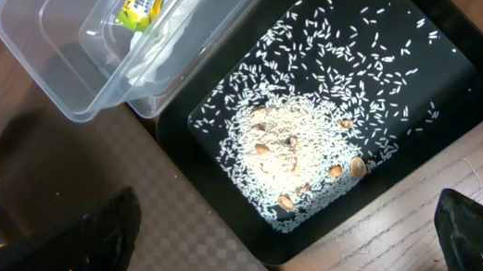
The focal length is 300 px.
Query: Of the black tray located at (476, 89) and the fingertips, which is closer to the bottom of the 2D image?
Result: The fingertips.
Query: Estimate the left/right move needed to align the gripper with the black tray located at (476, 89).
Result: 160 millimeters right.
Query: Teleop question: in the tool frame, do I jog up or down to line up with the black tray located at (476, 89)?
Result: Down.
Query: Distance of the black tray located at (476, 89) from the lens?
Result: About 248 millimeters.
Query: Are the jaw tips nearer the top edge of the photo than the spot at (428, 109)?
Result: No.
